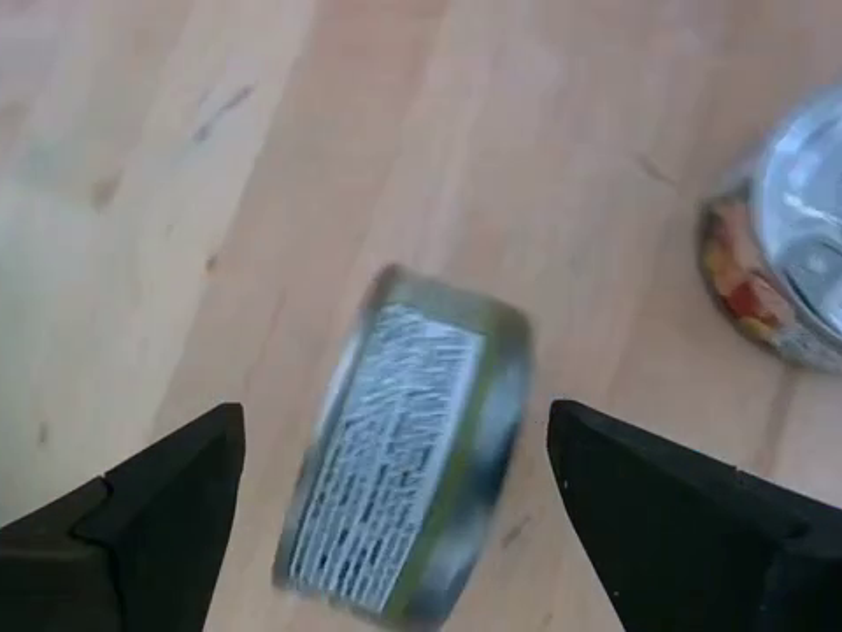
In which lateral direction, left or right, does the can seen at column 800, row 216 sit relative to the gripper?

Right.

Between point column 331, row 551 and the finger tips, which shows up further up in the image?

The finger tips.

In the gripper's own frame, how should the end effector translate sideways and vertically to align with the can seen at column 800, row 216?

Right 0.114 meters, up 0.030 meters.

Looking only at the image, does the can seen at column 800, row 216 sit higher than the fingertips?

Yes.

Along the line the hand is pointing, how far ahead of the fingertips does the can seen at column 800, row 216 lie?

Approx. 0.057 meters.

